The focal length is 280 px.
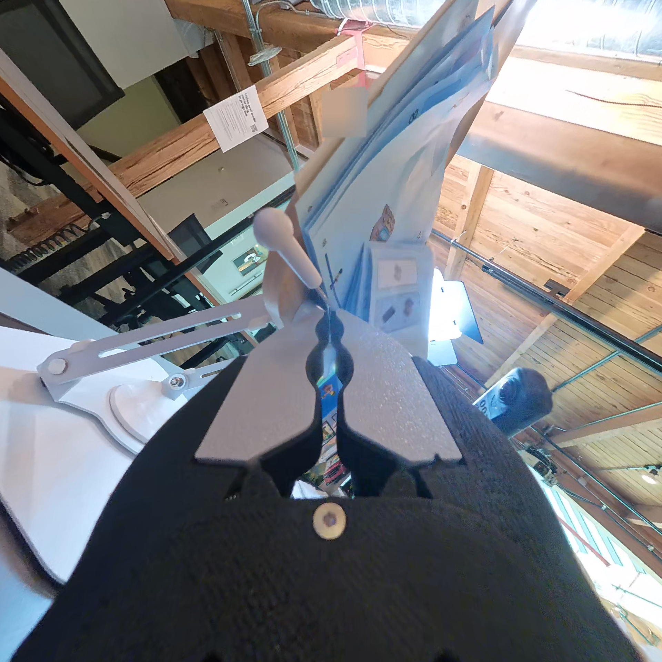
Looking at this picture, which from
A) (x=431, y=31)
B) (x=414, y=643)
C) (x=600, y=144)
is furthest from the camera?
(x=600, y=144)

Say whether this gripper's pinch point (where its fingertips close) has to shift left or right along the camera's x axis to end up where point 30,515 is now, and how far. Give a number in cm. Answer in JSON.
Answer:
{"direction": "left", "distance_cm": 13.0}

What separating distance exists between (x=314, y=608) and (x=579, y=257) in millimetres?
3378

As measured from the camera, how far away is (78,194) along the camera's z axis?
1064mm

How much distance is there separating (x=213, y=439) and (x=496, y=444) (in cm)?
6.9

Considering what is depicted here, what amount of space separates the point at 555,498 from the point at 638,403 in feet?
10.028

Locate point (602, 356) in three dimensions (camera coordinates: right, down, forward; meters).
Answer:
(2.862, 0.271, 2.928)

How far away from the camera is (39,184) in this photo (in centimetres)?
109.9

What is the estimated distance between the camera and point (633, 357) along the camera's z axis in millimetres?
2283

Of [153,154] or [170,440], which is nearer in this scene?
[170,440]

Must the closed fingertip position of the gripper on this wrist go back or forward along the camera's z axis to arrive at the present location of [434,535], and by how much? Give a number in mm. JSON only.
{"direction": "back", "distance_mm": 96}

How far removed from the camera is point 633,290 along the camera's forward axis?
2310 millimetres

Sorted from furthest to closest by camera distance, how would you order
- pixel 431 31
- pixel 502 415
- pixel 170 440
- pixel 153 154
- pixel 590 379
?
1. pixel 590 379
2. pixel 153 154
3. pixel 502 415
4. pixel 431 31
5. pixel 170 440

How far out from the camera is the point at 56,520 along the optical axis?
128 millimetres

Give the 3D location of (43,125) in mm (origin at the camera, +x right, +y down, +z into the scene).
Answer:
(-904, -647, 874)

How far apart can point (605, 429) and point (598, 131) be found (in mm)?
3370

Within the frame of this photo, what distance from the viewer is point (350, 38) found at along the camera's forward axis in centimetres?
220.6

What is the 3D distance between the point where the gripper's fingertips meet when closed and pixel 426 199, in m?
0.086

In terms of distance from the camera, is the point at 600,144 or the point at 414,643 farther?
the point at 600,144

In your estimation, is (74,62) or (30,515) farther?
(74,62)

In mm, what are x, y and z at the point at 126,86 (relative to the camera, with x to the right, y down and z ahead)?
(-3537, -4227, 4792)

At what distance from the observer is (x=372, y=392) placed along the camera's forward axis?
82mm

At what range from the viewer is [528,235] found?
2.746 meters

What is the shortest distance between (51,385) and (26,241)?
249.9 cm

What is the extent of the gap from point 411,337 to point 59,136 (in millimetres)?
1386

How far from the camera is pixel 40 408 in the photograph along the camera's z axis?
160 millimetres

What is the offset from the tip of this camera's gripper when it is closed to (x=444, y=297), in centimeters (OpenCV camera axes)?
(26.9, -7.1, 51.0)
